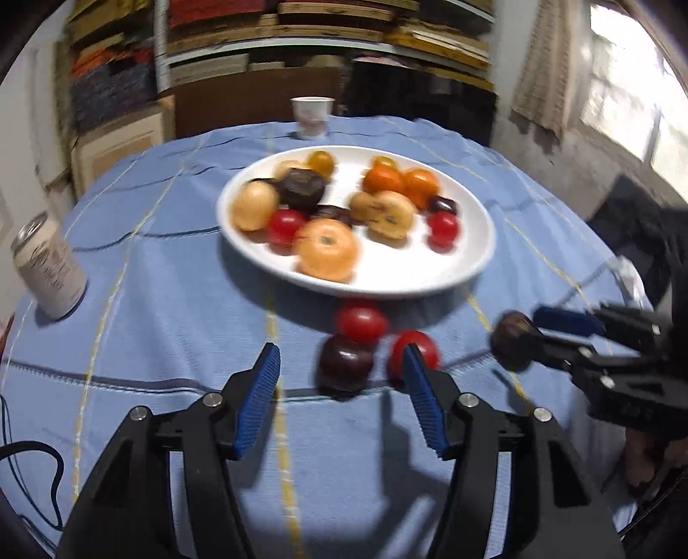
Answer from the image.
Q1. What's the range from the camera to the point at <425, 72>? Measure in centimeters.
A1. ~99.5 centimetres.

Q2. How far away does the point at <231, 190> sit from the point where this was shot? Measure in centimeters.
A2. ~22.3 centimetres.

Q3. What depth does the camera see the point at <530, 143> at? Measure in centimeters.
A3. ~113.5 centimetres.

